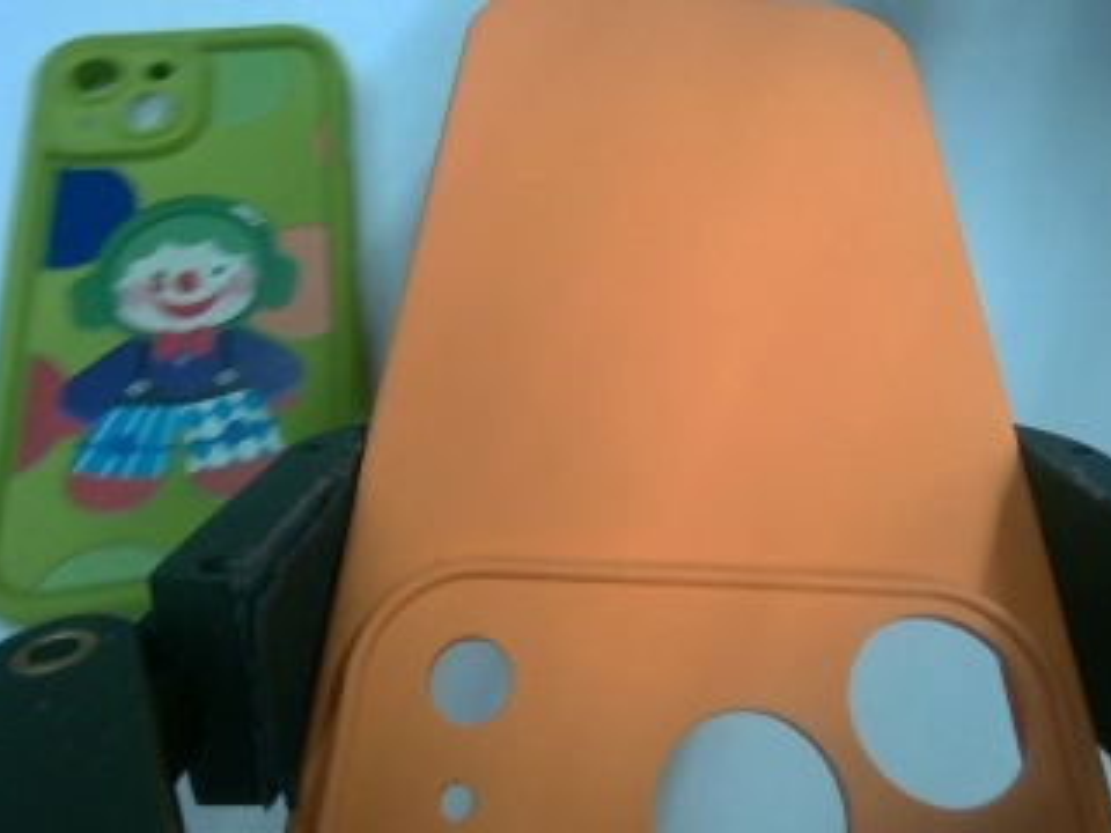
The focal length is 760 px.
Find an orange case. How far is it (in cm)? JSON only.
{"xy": [692, 480], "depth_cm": 7.7}
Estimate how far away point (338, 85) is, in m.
0.196
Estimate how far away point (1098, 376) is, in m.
0.195
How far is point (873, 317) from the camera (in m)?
0.088
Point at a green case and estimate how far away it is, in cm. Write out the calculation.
Location: (178, 359)
Edge pixels: (4, 300), (358, 355)
Size in the image = sqrt((358 - 4)^2 + (355 - 300)^2) = 358 px
Real size: about 7.7 cm
Distance from the camera = focal length * real size / size in the image = 760 * 7.7 / 358 = 16.3 cm
